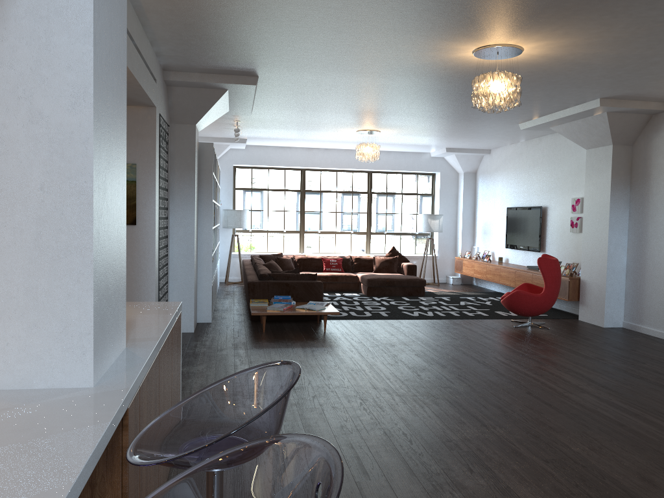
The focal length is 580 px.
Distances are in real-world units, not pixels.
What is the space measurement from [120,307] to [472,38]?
3796 mm

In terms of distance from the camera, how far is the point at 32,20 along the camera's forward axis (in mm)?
1846

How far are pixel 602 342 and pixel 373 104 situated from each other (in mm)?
4189

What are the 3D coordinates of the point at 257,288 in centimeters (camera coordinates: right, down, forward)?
(-102, 55, 790)

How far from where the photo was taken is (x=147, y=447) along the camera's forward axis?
1.61 meters

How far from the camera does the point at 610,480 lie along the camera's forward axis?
3250 millimetres

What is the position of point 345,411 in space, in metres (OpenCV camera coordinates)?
(0.10, 1.22, 4.32)

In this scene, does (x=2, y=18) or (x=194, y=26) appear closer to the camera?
(x=2, y=18)

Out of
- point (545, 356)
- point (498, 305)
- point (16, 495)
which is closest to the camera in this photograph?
point (16, 495)

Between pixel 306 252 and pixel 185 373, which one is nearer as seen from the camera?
pixel 185 373

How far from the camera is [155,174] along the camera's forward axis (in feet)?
18.7

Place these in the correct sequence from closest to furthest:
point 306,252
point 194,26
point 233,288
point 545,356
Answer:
1. point 194,26
2. point 545,356
3. point 233,288
4. point 306,252

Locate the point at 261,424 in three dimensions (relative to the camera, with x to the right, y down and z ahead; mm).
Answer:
(-180, 448, 1469)

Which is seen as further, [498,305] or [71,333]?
[498,305]

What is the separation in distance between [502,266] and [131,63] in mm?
8179

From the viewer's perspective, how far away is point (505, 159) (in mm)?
11688

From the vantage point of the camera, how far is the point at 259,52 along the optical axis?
5.43m

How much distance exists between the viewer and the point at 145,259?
573 cm

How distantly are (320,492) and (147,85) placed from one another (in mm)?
3746

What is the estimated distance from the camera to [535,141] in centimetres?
1054

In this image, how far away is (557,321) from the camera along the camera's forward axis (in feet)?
27.9

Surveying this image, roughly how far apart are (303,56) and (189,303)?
331cm

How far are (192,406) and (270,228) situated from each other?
11.3 m
